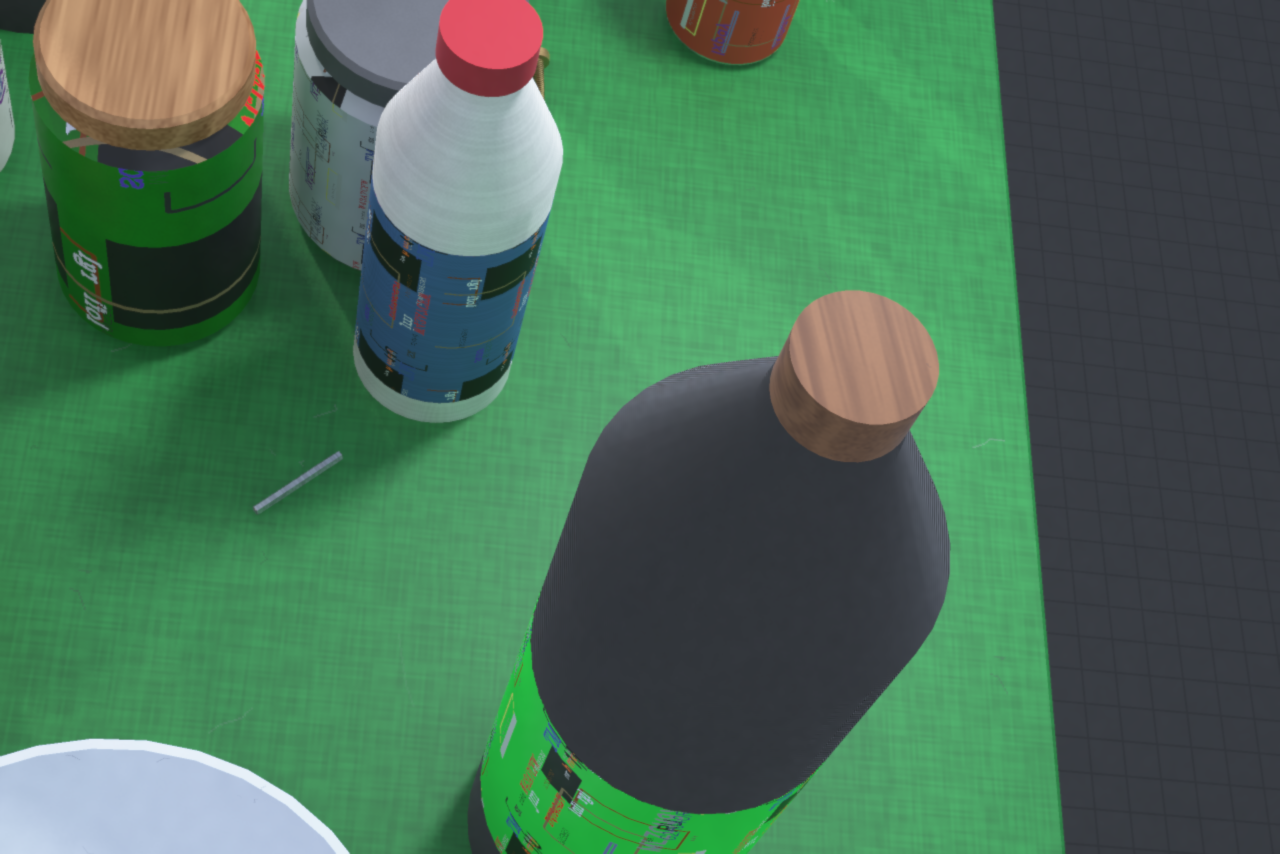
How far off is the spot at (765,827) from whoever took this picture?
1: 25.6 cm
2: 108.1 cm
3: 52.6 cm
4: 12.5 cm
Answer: 3
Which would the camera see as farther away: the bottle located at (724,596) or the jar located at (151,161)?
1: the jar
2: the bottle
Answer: 1
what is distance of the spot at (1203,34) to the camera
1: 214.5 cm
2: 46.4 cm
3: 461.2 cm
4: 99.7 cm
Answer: 1
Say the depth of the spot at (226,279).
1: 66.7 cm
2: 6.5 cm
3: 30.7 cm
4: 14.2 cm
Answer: 1
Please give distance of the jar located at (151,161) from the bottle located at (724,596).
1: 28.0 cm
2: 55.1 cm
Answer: 1
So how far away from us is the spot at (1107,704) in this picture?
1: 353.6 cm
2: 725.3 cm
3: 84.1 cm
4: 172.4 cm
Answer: 4
